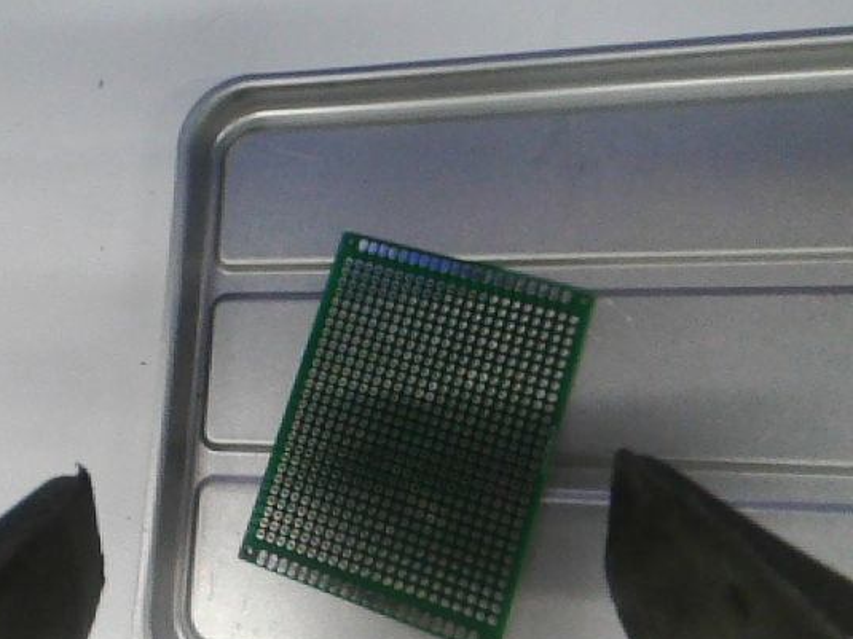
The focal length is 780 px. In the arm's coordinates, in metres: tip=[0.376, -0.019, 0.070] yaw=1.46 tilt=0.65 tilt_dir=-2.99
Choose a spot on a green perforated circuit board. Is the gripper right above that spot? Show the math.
Green perforated circuit board: at (420, 439)
Going straight down, the gripper lands at: (411, 523)
Gap right in the picture ~ 0.003 m
Gap up in the picture ~ 0.018 m
Picture right, in the arm's axes = (cos(yaw), sin(yaw)) = (cos(1.46), sin(1.46)) = (0.111, 0.994)
Picture up, in the arm's axes = (-sin(yaw), cos(yaw)) = (-0.994, 0.111)
Move = gap right * picture right + gap up * picture up = 0.003 * (0.111, 0.994) + 0.018 * (-0.994, 0.111) = (-0.018, 0.005) m
Goal = tip + move = (0.376, -0.019) + (-0.018, 0.005) = (0.358, -0.014) m
Length of the move = sqrt((-0.018)**2 + 0.005**2) = 0.019 m
Lined up (within 0.02 m)? 0.019 < 0.02, so yes
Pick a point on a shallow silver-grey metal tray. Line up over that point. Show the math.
Shallow silver-grey metal tray: at (192, 424)
Going straight down, the gripper lands at: (411, 523)
Gap right in the picture ~ -0.052 m
Gap up in the picture ~ 0.024 m
Picture right, in the arm's axes = (cos(yaw), sin(yaw)) = (cos(1.46), sin(1.46)) = (0.111, 0.994)
Picture up, in the arm's axes = (-sin(yaw), cos(yaw)) = (-0.994, 0.111)
Move = gap right * picture right + gap up * picture up = -0.052 * (0.111, 0.994) + 0.024 * (-0.994, 0.111) = (-0.030, -0.049) m
Goal = tip + move = (0.376, -0.019) + (-0.030, -0.049) = (0.346, -0.068) m
Length of the move = sqrt((-0.030)**2 + (-0.049)**2) = 0.057 m
Lined up before the move (within 0.02 m)? 0.057 >= 0.02, so no
